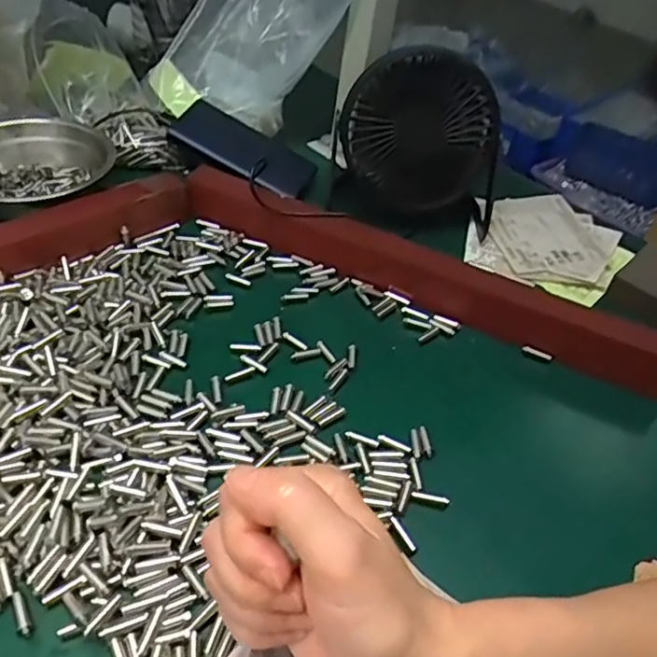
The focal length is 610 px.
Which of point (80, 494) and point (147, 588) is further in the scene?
point (80, 494)

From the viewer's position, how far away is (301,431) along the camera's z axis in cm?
36.3

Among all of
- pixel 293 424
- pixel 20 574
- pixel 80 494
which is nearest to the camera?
pixel 20 574

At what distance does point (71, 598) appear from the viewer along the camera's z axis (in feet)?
0.934

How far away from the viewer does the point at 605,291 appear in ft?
1.566

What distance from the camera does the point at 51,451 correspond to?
33.8 centimetres

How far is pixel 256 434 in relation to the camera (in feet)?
1.185

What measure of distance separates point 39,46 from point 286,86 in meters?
0.212

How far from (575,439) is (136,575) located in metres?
0.315

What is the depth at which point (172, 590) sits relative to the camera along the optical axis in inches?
11.24

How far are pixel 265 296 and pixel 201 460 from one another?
149mm

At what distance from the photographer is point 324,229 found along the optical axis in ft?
1.529

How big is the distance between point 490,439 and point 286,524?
33.2 centimetres

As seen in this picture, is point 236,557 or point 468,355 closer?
point 236,557

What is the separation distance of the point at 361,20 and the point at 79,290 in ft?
1.059

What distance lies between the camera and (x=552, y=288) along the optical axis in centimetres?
48.8

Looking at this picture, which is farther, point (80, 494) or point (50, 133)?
point (50, 133)

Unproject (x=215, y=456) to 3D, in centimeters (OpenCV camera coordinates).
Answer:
(-6.5, 7.3, 34.8)

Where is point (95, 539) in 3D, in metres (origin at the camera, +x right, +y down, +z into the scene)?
(-0.115, 0.105, 0.301)

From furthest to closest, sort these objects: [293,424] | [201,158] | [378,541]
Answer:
[201,158], [293,424], [378,541]

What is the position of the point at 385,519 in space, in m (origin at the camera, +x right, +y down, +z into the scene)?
(0.031, 0.103, 0.329)

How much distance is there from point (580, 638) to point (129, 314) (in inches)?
12.95

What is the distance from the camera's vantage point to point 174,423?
0.358 m
